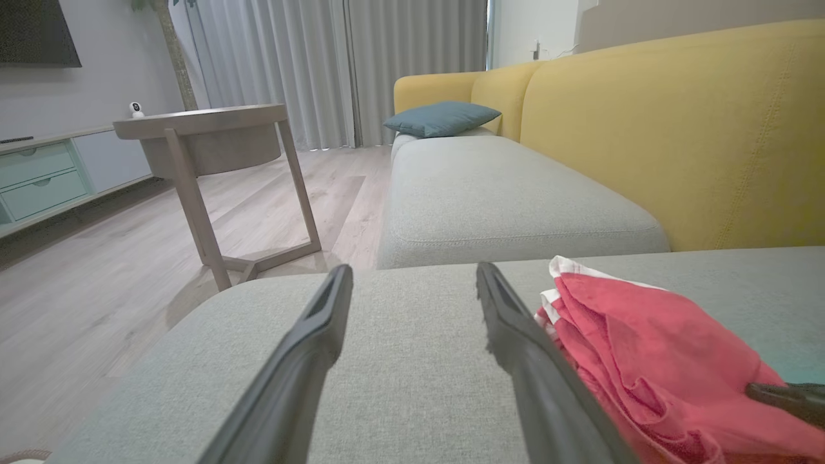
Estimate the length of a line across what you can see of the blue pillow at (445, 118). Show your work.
Real size ≈ 65.0 cm
Opposite edges: (384, 123), (500, 115)
Apparent size = √((500 - 384)² + (123 - 115)²) = 116 px
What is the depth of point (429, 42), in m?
3.216
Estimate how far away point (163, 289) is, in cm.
109.7
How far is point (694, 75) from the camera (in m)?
0.566
